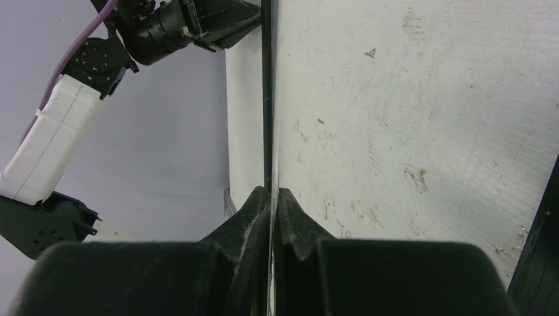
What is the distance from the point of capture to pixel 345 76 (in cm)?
24.0

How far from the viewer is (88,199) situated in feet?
2.145

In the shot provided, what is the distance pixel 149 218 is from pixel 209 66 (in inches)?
16.37

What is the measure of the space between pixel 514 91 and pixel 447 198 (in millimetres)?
67

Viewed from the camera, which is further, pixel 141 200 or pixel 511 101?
pixel 141 200

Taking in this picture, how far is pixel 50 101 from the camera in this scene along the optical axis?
14.32 inches

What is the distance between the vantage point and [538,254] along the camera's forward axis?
4.87 inches

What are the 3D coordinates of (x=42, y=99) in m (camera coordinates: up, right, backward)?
(0.075, -0.305, -0.367)

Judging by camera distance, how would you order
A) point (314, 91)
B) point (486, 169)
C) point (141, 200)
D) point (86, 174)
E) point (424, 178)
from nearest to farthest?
point (486, 169)
point (424, 178)
point (314, 91)
point (86, 174)
point (141, 200)

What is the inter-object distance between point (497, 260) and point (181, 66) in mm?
620

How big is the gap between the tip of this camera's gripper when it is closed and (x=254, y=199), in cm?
2.9

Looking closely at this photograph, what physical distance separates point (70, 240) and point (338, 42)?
1.437 feet

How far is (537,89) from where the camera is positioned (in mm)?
120

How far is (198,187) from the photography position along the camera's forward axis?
2.487 ft

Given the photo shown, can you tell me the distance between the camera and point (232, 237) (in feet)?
0.268

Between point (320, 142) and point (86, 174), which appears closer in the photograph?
point (320, 142)

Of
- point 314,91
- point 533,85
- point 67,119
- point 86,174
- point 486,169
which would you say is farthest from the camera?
point 86,174

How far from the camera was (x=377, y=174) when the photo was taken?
0.221 m

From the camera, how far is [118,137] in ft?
2.048

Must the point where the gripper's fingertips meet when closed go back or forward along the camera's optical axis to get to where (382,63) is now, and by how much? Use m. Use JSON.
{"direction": "forward", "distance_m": 0.050}

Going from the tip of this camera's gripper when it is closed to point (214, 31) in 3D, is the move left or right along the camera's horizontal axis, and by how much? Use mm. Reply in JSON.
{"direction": "left", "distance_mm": 78}

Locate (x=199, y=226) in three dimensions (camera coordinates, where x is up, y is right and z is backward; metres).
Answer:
(-0.195, -0.222, -0.814)

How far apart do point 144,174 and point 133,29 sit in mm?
390

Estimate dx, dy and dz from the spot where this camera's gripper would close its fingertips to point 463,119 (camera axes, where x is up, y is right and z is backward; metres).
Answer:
(0.039, 0.102, -0.002)

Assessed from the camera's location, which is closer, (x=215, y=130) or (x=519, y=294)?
(x=519, y=294)

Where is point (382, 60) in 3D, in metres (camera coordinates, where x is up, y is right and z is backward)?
(0.068, 0.073, -0.200)

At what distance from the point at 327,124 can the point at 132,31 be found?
29.9cm
